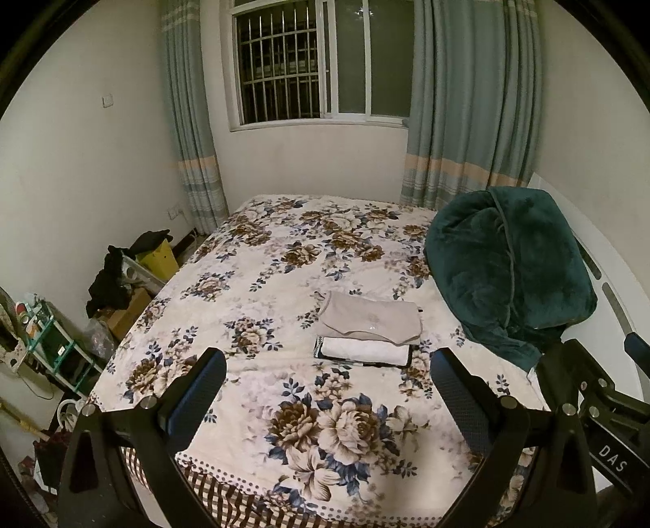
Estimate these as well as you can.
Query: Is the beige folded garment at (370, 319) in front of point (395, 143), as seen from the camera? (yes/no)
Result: yes
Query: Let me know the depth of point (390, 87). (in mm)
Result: 1208 millimetres
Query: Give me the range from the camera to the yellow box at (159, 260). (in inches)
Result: 56.9 inches
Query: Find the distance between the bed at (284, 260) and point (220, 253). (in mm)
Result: 333 millimetres
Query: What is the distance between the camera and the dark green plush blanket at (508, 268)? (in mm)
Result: 735 millimetres
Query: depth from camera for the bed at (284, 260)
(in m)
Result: 1.054 metres
